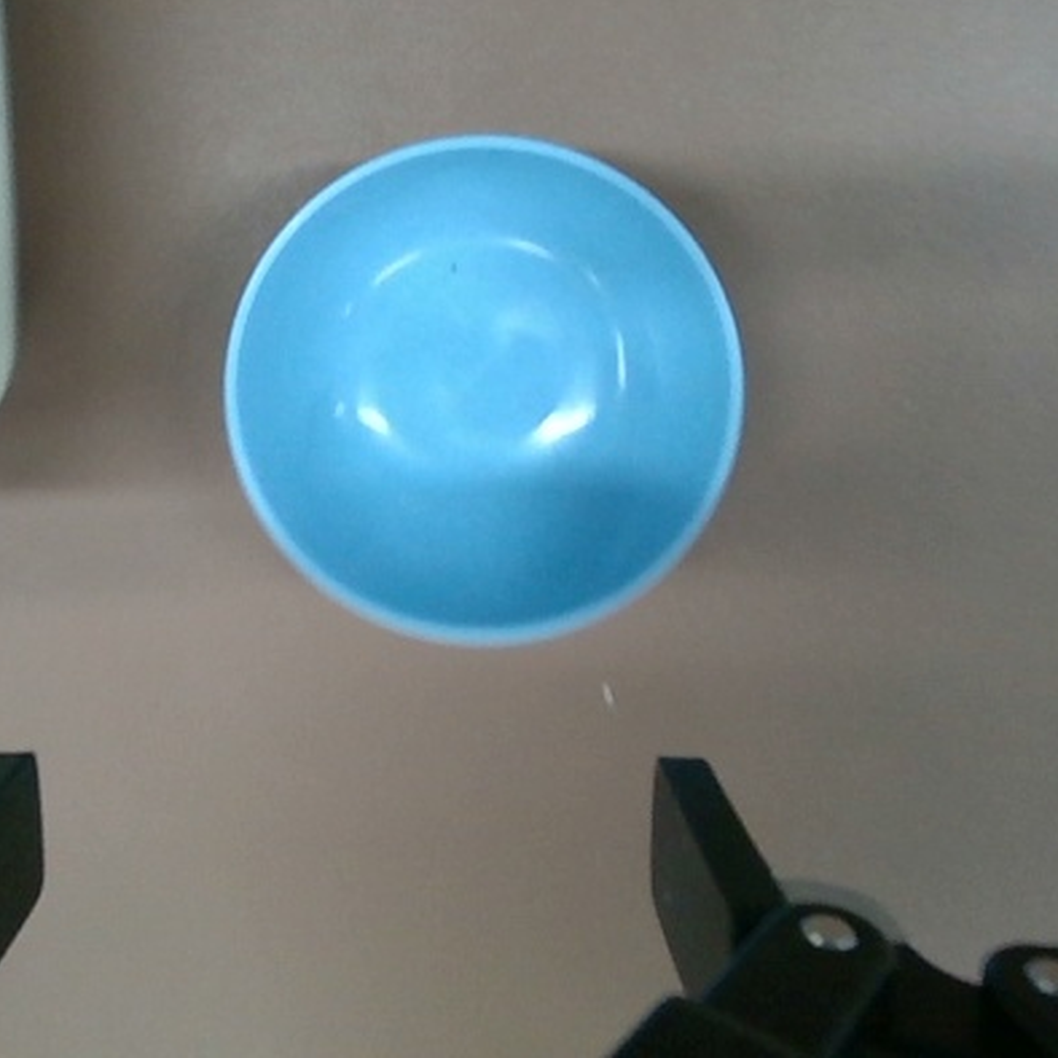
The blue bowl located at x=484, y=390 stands 2.1 inches high.
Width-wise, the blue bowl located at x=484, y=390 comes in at 5.4 inches.
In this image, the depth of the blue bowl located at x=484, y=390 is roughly 12.6 inches.
